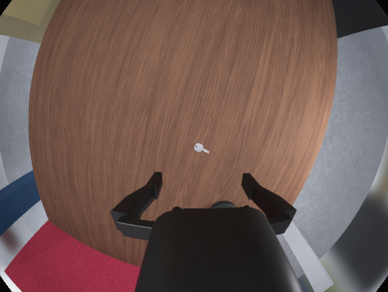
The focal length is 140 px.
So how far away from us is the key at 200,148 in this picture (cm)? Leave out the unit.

36.2

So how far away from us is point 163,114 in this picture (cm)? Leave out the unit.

34.1

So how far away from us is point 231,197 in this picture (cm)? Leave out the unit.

40.8

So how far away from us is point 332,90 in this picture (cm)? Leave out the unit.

31.4

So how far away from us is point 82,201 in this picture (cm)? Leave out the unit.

42.0

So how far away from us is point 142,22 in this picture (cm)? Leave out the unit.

27.0

